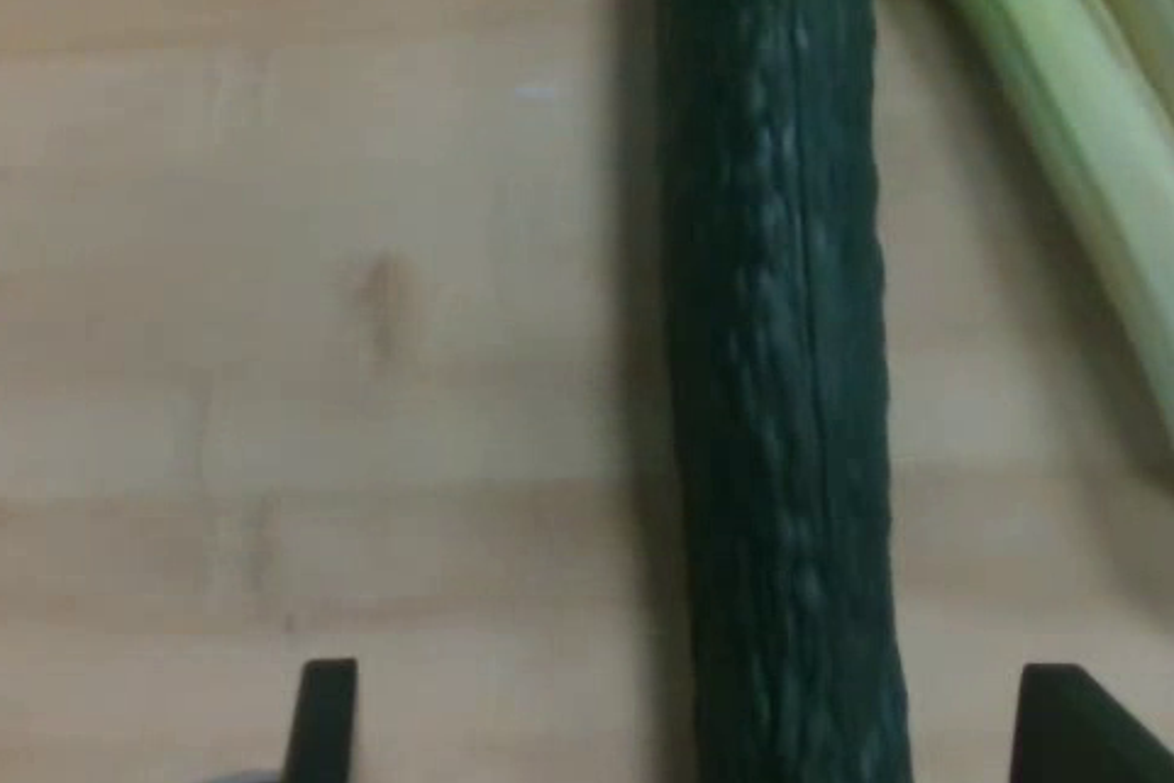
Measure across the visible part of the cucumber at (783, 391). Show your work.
Actual span ≈ 3.7 cm
Edges: (671, 398), (888, 386)
Span in the image = √((888 - 671)² + (398 - 386)²) = 217 px
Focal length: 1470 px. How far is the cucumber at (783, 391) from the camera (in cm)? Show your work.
Distance = focal length × actual span / span in the image = 1470 × 3.7 / 217 = 25.1 cm
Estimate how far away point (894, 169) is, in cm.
29.4
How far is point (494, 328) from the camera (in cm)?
29.6
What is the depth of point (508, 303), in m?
0.296
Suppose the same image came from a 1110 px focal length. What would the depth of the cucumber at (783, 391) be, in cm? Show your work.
Distance = focal length × actual span / span in the image = 1110 × 3.7 / 217 = 18.9 cm
